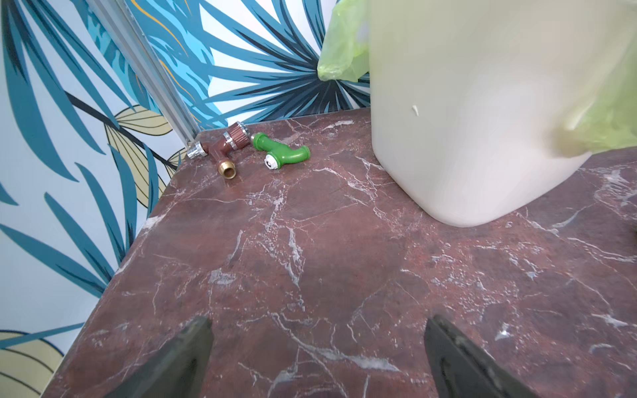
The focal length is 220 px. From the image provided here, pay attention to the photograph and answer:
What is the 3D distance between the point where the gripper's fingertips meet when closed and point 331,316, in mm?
120

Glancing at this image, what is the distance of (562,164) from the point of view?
175mm

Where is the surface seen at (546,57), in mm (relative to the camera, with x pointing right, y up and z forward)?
(113, 66, 110)

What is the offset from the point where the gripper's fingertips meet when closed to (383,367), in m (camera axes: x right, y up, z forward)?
(0.051, -0.074, 0.080)

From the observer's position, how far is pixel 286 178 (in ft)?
1.07

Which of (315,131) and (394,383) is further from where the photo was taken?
(315,131)

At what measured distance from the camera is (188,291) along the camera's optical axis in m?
0.24

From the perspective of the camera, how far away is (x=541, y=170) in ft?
0.56

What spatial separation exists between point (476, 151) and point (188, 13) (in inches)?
17.25

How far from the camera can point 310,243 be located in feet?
0.83

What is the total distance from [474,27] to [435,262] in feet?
0.58

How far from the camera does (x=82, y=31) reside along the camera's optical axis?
0.31 m

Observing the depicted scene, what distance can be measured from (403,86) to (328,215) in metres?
0.15

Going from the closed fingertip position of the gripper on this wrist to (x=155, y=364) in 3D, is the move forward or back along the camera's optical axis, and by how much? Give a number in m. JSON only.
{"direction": "back", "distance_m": 0.029}

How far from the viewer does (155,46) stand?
382 millimetres

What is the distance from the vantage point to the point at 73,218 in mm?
283

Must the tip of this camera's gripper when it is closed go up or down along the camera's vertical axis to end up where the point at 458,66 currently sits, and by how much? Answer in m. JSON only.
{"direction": "up", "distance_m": 0.128}

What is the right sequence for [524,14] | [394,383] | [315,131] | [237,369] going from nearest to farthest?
[524,14]
[394,383]
[237,369]
[315,131]

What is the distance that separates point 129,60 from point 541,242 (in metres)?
0.61

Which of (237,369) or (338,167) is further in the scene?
(338,167)

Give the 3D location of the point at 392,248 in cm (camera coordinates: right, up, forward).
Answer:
(7.8, -5.0, 23.5)

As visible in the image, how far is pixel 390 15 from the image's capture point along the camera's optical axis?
17.6 cm

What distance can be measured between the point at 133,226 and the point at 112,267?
6.5cm

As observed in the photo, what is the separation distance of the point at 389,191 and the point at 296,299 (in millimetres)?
163

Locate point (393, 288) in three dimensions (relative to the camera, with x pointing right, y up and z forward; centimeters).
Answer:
(7.1, -8.0, 21.0)

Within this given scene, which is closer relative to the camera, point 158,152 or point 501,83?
point 501,83

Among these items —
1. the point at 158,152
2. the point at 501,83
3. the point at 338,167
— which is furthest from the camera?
the point at 158,152
